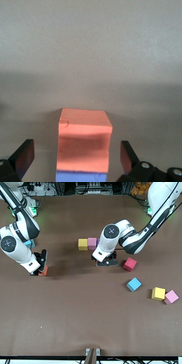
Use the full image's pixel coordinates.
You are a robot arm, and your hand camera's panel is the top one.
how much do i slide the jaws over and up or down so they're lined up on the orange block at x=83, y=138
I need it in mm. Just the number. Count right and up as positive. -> [7, 11]
